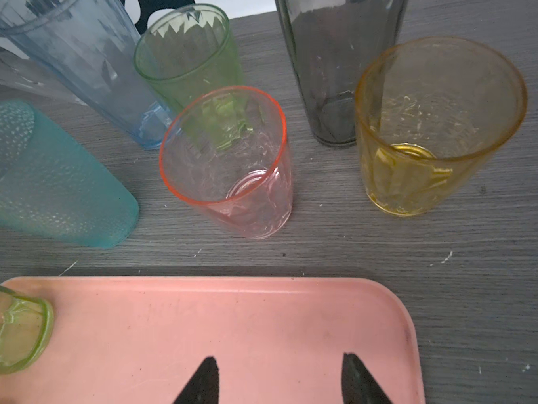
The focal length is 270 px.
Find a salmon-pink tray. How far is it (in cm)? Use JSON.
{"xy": [137, 329], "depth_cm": 22.2}
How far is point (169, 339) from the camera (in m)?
0.21
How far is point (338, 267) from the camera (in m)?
0.21
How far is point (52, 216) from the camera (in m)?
0.19
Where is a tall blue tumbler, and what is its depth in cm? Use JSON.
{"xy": [61, 16], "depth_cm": 17.7}
